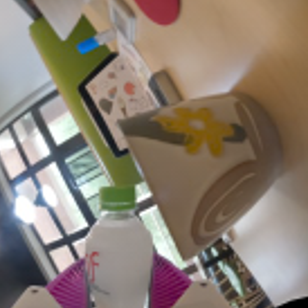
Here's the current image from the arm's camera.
[request] the depth at the spot at pixel x=21, y=230 (feet)? Digits only.
[reply] 8.9
[request] Guess how far the lime-green panel at x=75, y=68 is from the lens. I need it in feet. Digits only.
[reply] 3.3
[request] How far away does the spot at pixel x=268, y=75 sit from the point where this was shot (feet)? Digits only.
[reply] 0.4
[request] Depth estimate for the spot at pixel x=230, y=180, please. I need it in feet. Digits only.
[reply] 0.4
[request] Where along the depth axis is the spot at pixel x=57, y=140, counting from the camera (feet)? Digits only.
[reply] 9.7
[request] the spot at pixel x=7, y=306 or the spot at pixel x=54, y=70 nearer to camera
[reply] spot at pixel x=54, y=70
